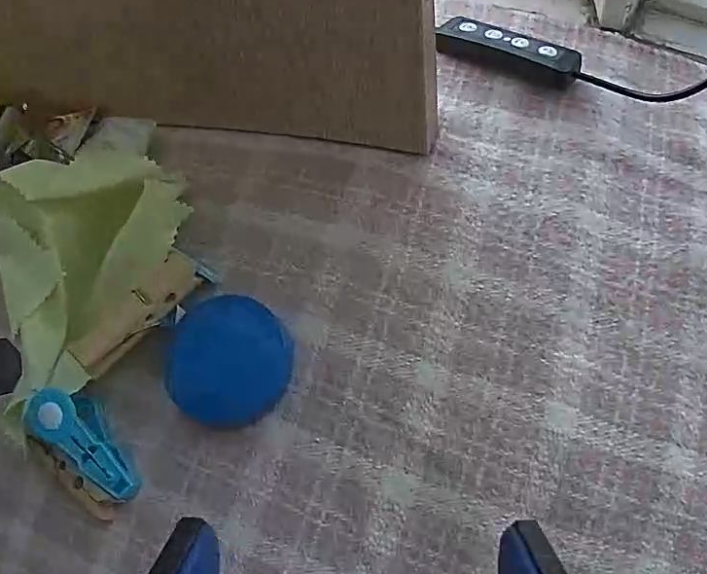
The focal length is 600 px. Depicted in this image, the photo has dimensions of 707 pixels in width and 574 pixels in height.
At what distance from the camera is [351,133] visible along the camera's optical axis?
0.707 ft

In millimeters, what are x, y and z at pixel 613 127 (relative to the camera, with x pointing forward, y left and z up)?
(203, -95, 62)

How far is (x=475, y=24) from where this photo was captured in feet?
0.737

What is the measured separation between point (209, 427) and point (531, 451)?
10.1 cm

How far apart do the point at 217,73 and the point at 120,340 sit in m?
0.103

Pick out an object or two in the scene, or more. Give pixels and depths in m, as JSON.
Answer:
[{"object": "green cloth", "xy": [79, 242], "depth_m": 0.194}, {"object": "blue lid", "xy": [229, 359], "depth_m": 0.187}]

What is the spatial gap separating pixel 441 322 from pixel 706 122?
13.5 centimetres

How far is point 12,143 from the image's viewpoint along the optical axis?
0.243 meters

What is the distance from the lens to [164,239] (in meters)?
0.203

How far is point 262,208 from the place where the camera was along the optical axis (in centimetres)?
21.7

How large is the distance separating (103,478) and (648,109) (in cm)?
23.6

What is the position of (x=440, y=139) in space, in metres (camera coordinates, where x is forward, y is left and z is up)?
(0.215, -0.031, 0.055)

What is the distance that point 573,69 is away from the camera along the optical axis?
20.3 centimetres

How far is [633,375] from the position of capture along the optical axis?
0.553ft

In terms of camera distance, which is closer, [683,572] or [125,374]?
[683,572]

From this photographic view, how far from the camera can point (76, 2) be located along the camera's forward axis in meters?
0.195

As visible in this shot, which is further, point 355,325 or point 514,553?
point 355,325

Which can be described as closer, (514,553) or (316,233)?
(514,553)
